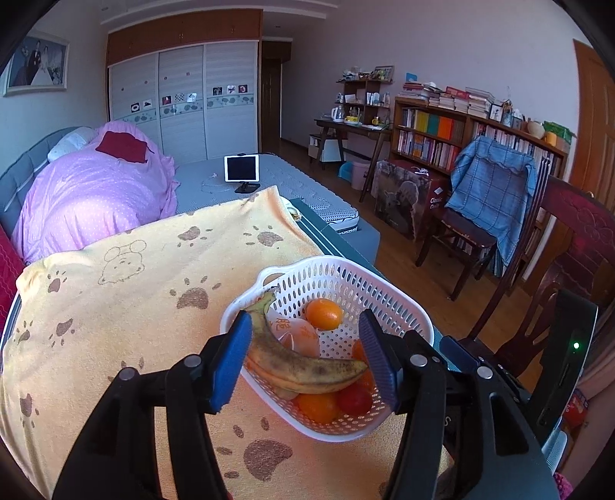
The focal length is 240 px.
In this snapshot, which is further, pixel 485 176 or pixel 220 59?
pixel 220 59

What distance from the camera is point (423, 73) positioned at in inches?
61.97

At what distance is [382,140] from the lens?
2.02 metres

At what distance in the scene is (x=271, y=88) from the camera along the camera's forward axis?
176.45 inches

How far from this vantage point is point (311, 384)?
0.500 ft

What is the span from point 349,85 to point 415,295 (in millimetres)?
2728

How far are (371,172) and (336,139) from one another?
118.7 centimetres

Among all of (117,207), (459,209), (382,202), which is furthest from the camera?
(382,202)

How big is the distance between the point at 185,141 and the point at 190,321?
3.62 metres

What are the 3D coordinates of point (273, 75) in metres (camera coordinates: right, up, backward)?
(-0.732, 4.145, -4.332)

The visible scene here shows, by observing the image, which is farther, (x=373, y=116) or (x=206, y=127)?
(x=206, y=127)

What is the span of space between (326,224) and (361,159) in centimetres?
267.8

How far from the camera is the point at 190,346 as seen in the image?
0.770ft

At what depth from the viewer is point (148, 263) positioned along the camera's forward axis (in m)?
0.34

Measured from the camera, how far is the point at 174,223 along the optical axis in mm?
415

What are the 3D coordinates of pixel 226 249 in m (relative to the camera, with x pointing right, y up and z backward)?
(-0.126, 0.007, -0.366)

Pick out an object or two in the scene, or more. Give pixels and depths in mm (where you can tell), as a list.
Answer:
- white perforated basket (383, 284): 240 mm
- spotted banana (308, 369): 157 mm
- yellow paw-print towel (115, 308): 252 mm
- clear wrapper (300, 335)
- red fruit (356, 398): 163 mm

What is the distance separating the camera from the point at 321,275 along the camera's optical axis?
27.5 cm
